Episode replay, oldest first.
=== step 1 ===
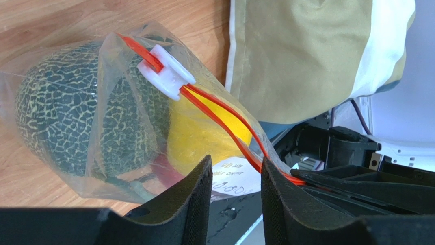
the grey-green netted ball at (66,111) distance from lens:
0.184 m
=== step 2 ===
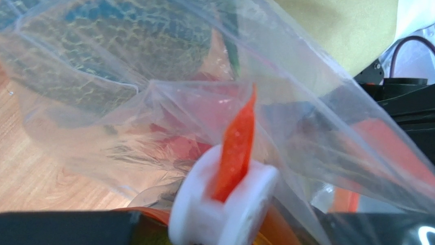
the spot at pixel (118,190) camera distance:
0.297 m
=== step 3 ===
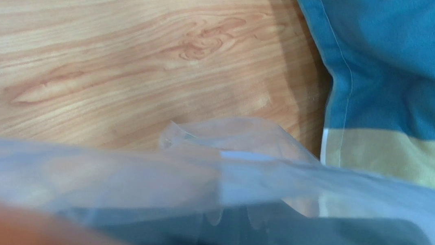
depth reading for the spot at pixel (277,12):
0.294 m
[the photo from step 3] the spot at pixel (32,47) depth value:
0.198 m
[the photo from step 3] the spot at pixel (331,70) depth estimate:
0.250 m
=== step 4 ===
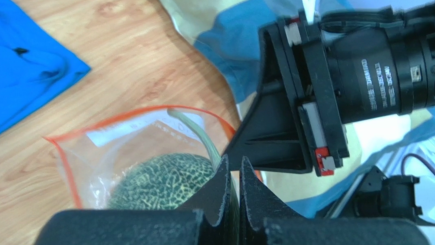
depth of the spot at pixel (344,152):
0.151 m
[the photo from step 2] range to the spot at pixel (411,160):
0.074 m
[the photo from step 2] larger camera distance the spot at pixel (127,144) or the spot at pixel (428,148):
the spot at pixel (127,144)
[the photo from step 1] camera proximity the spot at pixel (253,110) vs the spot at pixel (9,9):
the spot at pixel (9,9)
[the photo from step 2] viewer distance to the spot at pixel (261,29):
0.225 m
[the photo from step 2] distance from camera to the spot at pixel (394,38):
0.269 m
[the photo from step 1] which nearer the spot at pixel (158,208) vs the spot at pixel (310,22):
the spot at pixel (158,208)
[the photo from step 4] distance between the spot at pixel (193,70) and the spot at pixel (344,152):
0.417 m
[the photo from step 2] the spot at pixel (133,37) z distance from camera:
0.197 m
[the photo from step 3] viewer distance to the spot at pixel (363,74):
0.243 m
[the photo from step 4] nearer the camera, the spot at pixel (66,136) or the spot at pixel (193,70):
the spot at pixel (66,136)
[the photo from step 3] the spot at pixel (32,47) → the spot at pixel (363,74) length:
0.276 m
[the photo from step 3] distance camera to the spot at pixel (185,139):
0.237 m
